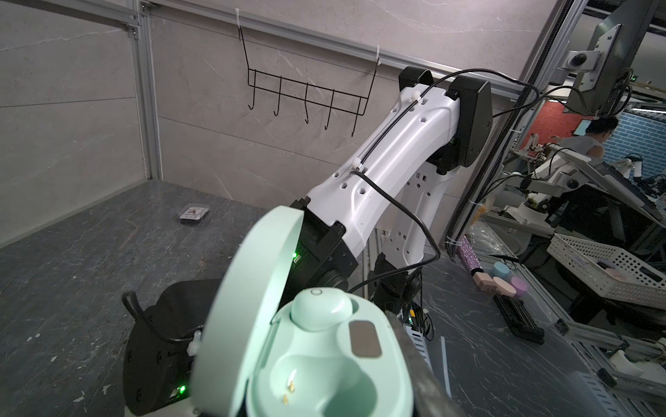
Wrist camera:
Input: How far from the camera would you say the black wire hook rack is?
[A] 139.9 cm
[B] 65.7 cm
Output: B
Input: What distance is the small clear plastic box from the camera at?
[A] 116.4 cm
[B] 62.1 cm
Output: B
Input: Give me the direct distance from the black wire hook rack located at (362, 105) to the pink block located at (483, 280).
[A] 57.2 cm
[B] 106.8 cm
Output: A
